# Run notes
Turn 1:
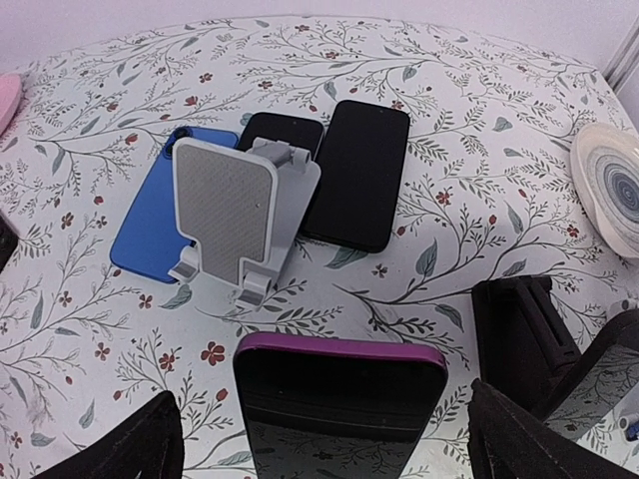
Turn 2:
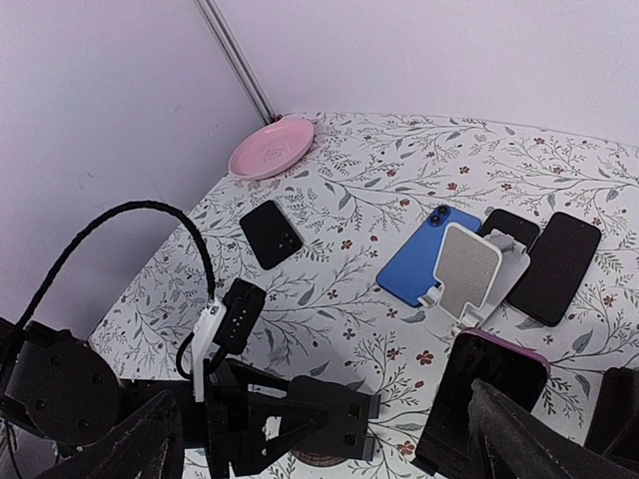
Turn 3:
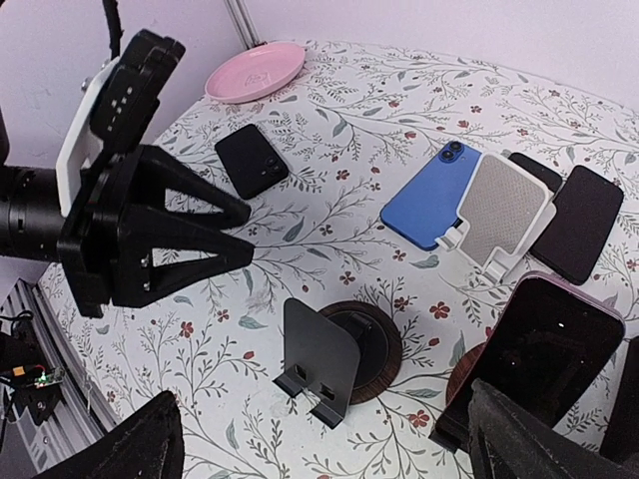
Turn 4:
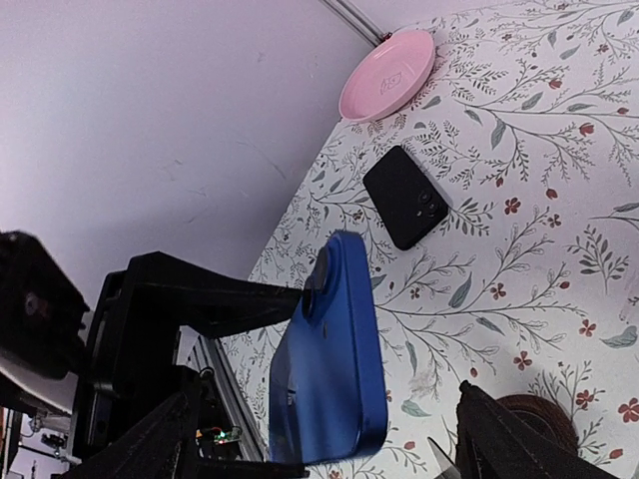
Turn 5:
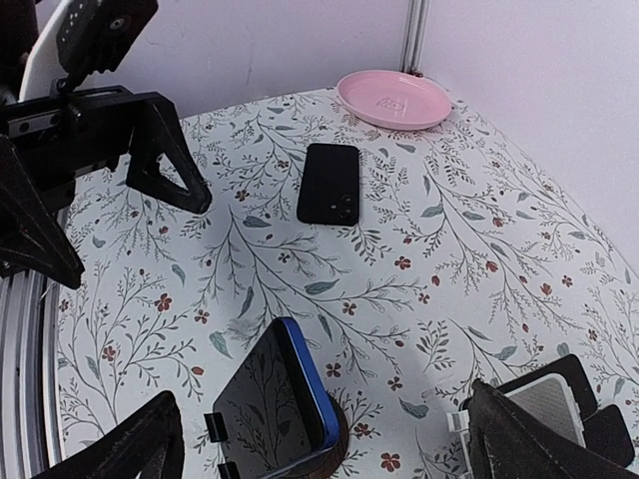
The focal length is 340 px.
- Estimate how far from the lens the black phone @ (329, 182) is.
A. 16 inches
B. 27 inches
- A
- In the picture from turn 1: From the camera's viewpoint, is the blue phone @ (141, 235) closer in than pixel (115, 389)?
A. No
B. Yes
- A
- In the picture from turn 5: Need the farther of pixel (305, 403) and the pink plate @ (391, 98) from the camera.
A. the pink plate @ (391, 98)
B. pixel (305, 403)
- A
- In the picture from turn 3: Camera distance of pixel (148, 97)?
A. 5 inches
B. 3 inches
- A
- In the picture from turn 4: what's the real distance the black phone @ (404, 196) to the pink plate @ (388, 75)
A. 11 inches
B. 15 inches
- A
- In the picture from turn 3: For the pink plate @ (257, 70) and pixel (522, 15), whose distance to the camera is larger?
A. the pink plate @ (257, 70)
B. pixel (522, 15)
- A
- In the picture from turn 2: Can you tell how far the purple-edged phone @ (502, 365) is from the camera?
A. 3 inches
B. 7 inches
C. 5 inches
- B
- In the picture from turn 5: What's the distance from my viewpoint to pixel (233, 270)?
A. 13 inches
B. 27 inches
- A
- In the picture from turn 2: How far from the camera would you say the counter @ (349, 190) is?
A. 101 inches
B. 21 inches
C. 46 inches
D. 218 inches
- B
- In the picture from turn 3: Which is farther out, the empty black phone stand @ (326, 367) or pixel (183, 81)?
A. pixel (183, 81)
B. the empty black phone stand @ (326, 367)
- A
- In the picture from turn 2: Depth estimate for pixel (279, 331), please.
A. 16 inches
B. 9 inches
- A
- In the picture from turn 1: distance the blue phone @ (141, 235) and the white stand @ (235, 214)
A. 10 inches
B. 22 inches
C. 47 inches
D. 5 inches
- D
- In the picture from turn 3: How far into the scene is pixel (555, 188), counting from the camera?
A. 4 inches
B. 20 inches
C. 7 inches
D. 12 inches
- D
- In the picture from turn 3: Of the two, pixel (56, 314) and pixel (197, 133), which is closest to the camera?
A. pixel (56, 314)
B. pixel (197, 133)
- A
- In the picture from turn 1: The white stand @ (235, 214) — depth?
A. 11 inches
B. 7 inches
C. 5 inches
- B
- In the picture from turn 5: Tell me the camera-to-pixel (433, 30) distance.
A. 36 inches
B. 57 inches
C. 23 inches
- C
